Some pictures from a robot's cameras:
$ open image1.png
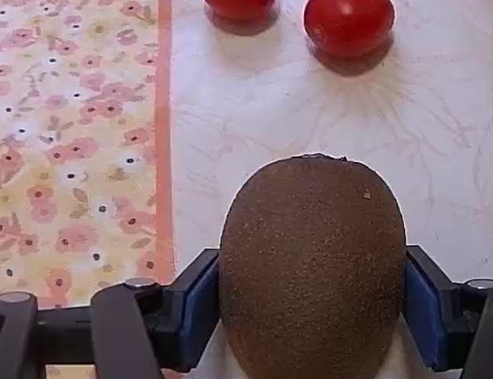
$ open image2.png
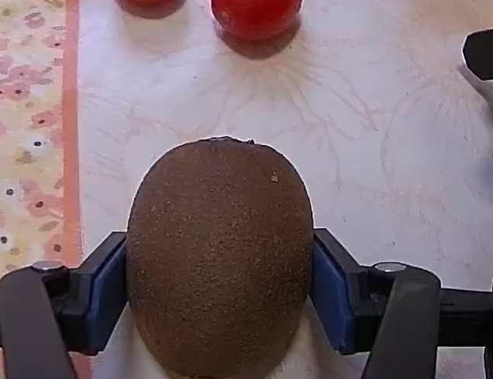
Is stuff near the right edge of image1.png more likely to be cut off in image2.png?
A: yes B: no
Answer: B: no
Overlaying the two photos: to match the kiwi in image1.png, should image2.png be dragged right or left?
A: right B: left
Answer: A: right
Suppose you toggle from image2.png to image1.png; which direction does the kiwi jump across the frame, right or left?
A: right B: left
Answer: A: right
